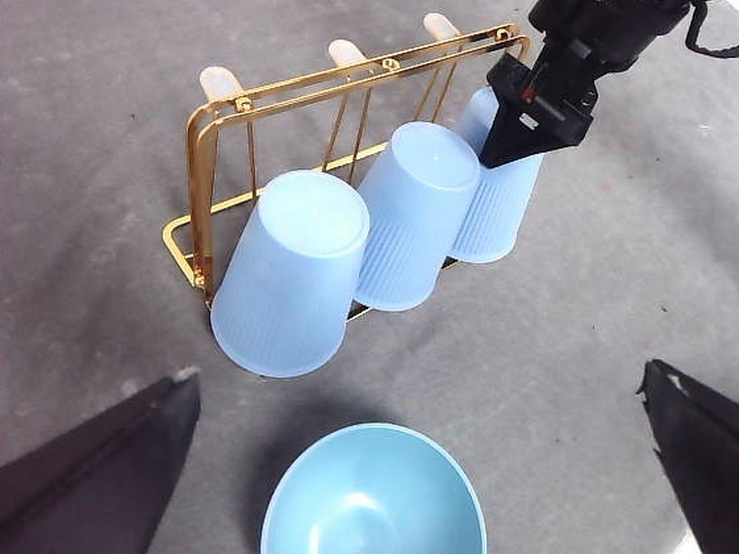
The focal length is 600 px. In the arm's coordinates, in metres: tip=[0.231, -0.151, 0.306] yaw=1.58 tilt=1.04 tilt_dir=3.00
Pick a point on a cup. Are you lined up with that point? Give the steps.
Cup: at (283, 300)
Going straight down, the gripper lands: below the image
Error right in the image ≈ -0.036 m
Error up in the image ≈ 0.113 m
Image right, in the arm's axes = (cos(yaw), sin(yaw)) = (cos(1.58), sin(1.58)) = (-0.009, 1.000)
Image up, in the arm's axes = (-sin(yaw), cos(yaw)) = (-1.000, -0.009)
Move = error right × image right + error up × image up = -0.036 × (-0.009, 1.000) + 0.113 × (-1.000, -0.009) = (-0.113, -0.037) m
Goal = tip + move = (0.231, -0.151) + (-0.113, -0.037) = (0.118, -0.188) m
Distance to move = √((-0.113)² + (-0.037)²) = 0.119 m
Lined up (within 0.02 m)? 0.119 ≥ 0.02, so no
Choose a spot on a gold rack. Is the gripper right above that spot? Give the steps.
Gold rack: at (250, 105)
Going straight down, the gripper lands: below the image
Error right in the image ≈ -0.064 m
Error up in the image ≈ 0.181 m
Image right, in the arm's axes = (cos(yaw), sin(yaw)) = (cos(1.58), sin(1.58)) = (-0.009, 1.000)
Image up, in the arm's axes = (-sin(yaw), cos(yaw)) = (-1.000, -0.009)
Move = error right × image right + error up × image up = -0.064 × (-0.009, 1.000) + 0.181 × (-1.000, -0.009) = (-0.180, -0.066) m
Goal = tip + move = (0.231, -0.151) + (-0.180, -0.066) = (0.051, -0.217) m
Distance to move = √((-0.180)² + (-0.066)²) = 0.192 m
Lined up (within 0.02 m)? 0.192 ≥ 0.02, so no
